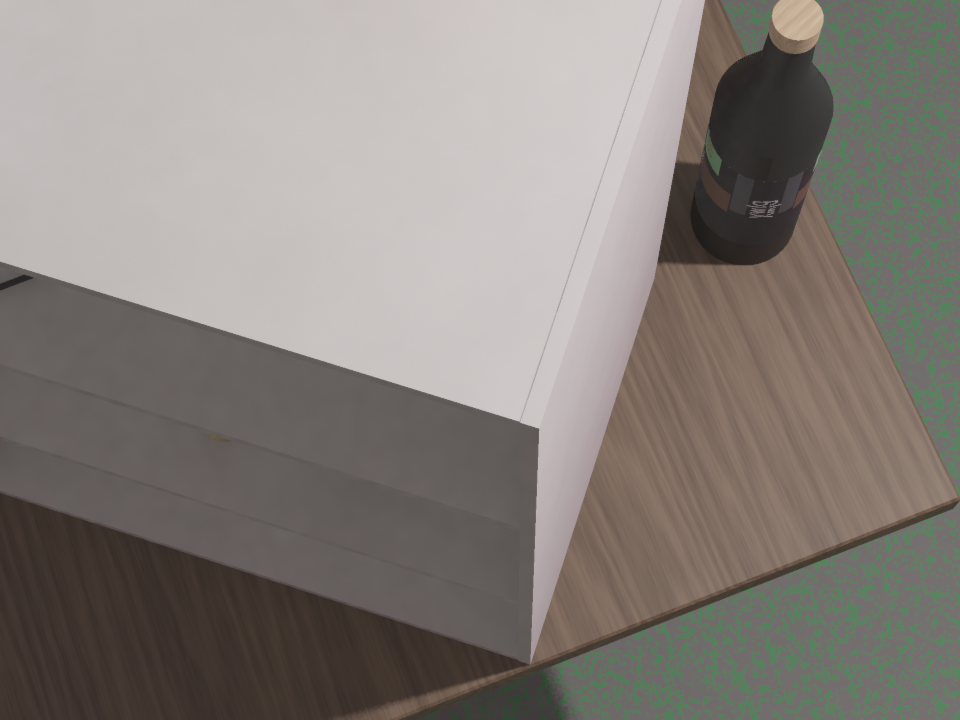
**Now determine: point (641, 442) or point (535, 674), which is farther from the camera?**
point (535, 674)

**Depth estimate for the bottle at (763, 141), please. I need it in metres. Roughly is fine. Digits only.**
1.3

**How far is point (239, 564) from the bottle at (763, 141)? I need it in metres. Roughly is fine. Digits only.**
0.5

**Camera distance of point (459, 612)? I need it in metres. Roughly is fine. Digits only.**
1.4

